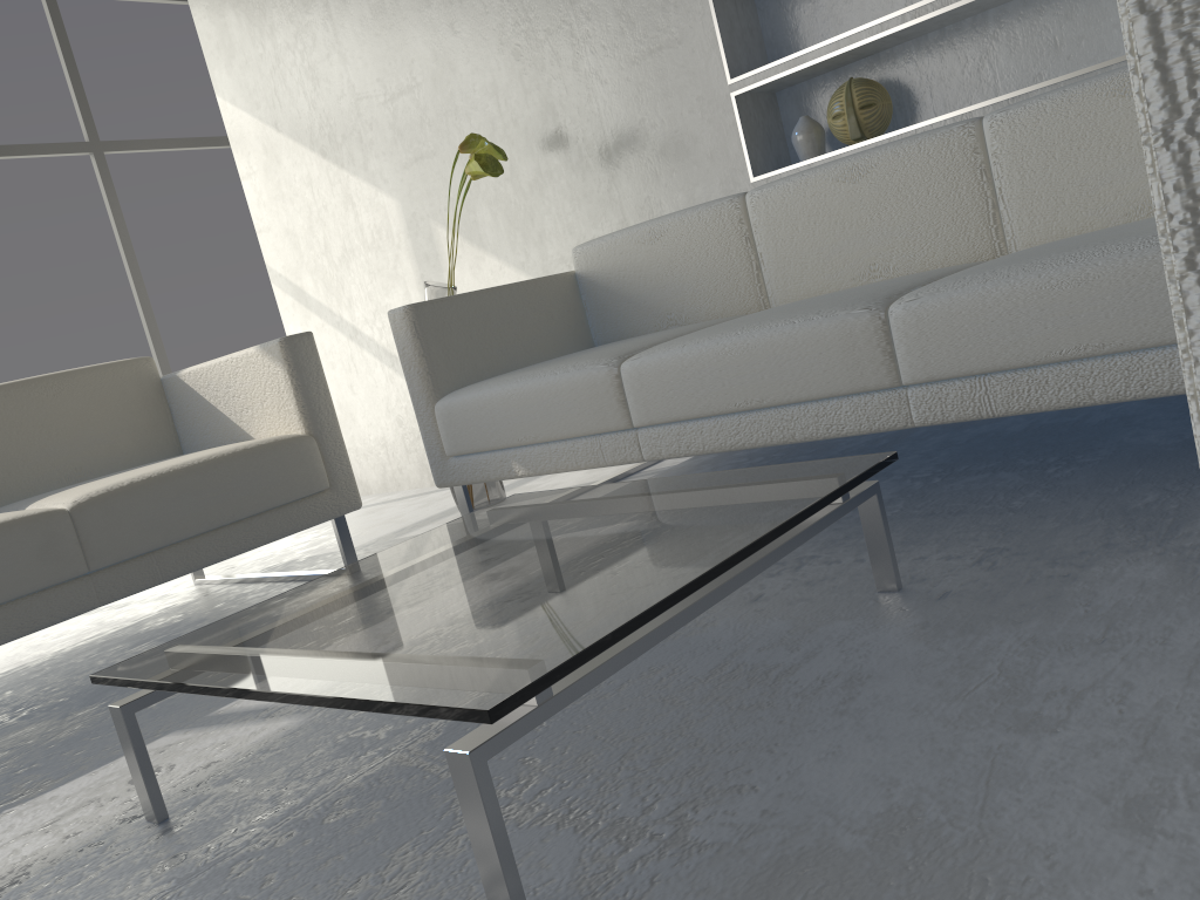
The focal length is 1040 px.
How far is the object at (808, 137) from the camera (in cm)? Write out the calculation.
Edge pixels: (804, 115), (804, 160)
Actual size ≈ 11.8 cm
Apparent size = 160 − 115 = 45 px
Distance from the camera = focal length × actual size / apparent size = 1040 × 11.8 / 45 = 272.7 cm
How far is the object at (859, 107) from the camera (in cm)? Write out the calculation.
Edge pixels: (850, 77), (850, 144)
Actual size ≈ 16.6 cm
Apparent size = 144 − 77 = 67 px
Distance from the camera = focal length × actual size / apparent size = 1040 × 16.6 / 67 = 257.7 cm
